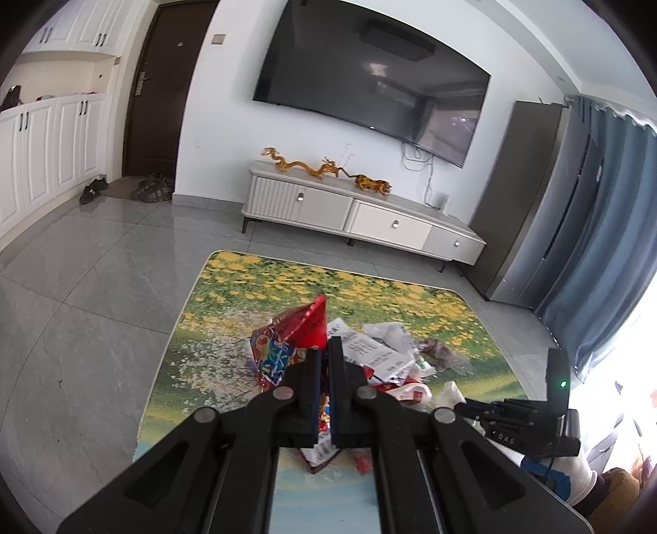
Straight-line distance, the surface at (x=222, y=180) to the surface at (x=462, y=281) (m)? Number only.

2.00

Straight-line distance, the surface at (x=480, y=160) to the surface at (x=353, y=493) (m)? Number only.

2.28

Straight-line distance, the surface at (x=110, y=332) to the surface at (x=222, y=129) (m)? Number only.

1.34

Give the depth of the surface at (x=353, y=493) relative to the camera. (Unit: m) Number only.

0.17

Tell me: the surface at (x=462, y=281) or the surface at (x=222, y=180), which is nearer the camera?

surface at (x=222, y=180)

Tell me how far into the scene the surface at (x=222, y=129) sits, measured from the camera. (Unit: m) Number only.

1.33

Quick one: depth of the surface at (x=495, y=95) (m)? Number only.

1.31

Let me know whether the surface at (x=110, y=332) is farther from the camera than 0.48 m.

Yes.

